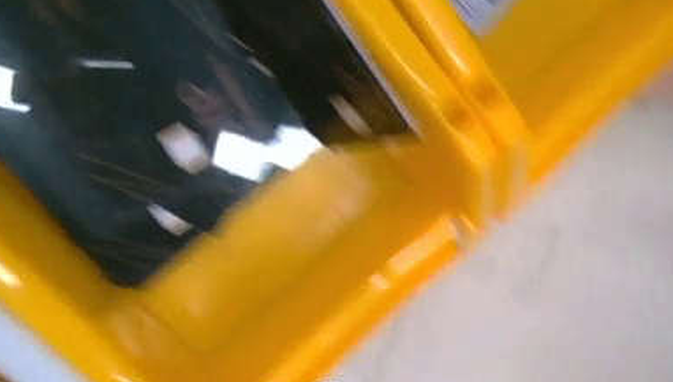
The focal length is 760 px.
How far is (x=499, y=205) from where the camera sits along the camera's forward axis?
249 mm

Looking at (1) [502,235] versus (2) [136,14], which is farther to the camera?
(1) [502,235]

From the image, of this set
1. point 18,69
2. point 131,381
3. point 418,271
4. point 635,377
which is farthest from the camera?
point 635,377

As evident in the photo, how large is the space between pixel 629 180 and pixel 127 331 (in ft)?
0.77

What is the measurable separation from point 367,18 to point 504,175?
0.211 feet

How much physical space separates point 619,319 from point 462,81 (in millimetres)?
201

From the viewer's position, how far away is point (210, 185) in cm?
25.1

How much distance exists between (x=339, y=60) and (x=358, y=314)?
81 mm

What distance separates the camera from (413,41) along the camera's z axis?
0.20 m

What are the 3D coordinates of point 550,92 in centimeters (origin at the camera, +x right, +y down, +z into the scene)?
(7.8, -3.6, 27.1)

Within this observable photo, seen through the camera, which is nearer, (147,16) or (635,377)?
(147,16)

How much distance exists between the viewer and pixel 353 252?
268 millimetres

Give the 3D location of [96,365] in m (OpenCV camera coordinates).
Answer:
(-0.057, 0.043, 0.192)

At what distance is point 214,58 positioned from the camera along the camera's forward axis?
0.25m

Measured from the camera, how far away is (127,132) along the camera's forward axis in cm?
24.1

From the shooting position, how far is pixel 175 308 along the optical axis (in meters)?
0.27

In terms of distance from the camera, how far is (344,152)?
0.912 feet

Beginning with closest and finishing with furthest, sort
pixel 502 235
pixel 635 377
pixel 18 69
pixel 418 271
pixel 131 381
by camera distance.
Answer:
pixel 131 381, pixel 18 69, pixel 418 271, pixel 502 235, pixel 635 377

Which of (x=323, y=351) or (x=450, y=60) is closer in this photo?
(x=450, y=60)

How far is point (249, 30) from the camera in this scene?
0.25 m

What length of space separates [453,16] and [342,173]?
90mm

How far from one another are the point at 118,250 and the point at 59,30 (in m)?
0.07

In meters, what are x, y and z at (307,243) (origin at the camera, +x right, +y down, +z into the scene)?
(-0.010, 0.020, 0.282)
